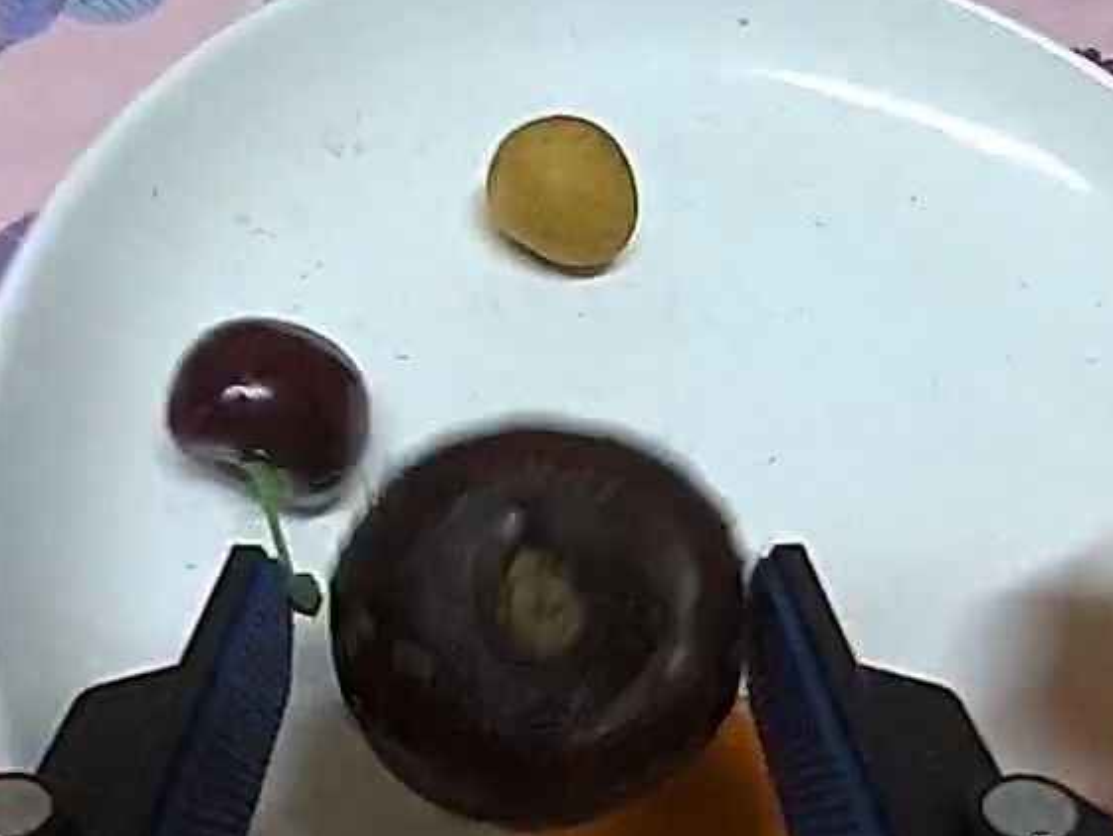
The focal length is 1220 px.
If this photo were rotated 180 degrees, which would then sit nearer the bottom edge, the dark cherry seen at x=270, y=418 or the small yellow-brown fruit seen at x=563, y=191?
The small yellow-brown fruit
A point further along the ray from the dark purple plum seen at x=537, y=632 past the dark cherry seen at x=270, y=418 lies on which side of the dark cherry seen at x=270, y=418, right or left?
Left
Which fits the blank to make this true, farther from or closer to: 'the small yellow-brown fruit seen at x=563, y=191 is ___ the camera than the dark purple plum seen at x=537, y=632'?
Farther from
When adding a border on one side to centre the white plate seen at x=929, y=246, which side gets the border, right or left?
Right
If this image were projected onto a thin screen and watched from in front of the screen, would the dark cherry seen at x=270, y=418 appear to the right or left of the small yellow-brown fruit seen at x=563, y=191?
Left
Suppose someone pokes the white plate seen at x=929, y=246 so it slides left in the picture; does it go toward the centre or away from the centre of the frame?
Toward the centre
